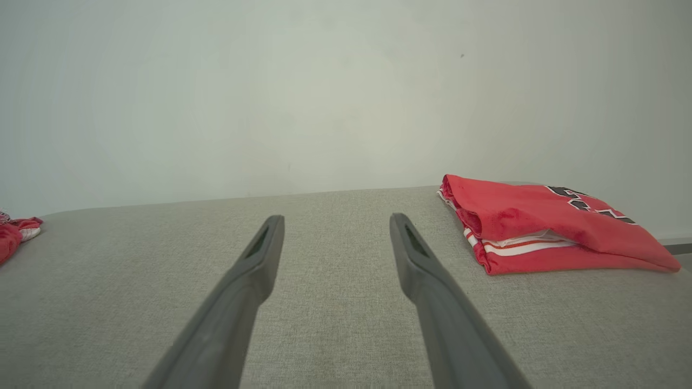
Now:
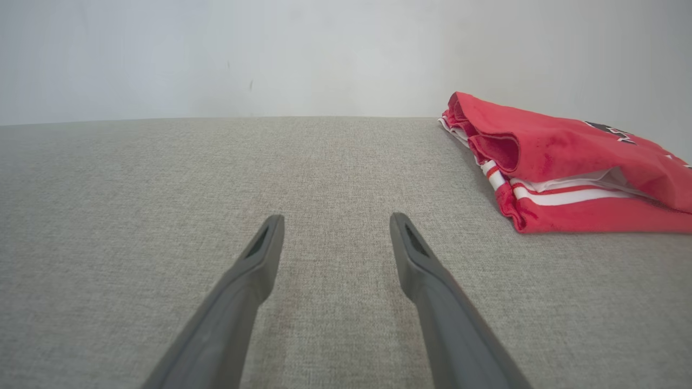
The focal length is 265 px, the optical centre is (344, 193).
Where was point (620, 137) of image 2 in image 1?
[572, 198]
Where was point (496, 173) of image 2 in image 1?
[472, 236]
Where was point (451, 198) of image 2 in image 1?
[445, 253]
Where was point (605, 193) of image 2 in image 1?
[549, 245]
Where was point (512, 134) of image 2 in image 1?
[476, 213]
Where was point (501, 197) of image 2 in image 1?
[476, 252]
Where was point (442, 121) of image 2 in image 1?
[440, 193]
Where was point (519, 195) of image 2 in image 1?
[487, 250]
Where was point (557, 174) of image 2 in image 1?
[510, 235]
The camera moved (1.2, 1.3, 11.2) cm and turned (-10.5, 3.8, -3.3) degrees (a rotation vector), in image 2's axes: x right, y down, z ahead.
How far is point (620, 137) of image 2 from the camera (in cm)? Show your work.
Match in image 1: (572, 198)
Lens distortion: too large to triangulate
Depth by eye ≈ 24.1 cm
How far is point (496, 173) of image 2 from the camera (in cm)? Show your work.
Match in image 1: (472, 236)
Lens distortion: small
Corrected for the turn = (472, 236) rotated by (10.5, -3.8, 3.3) degrees = (448, 193)
Disparity in x = 448 - 496 = -48 px
Pixels from centre = 448 - 344 = 104 px
Depth = (focal length × move right - pixels from centre × move ahead) / disparity = (265 × 1.2 - 104 × 11.2) / (-48) = (318 - 1164.8) / (-48) = -846.8 / (-48) = 17.6 cm
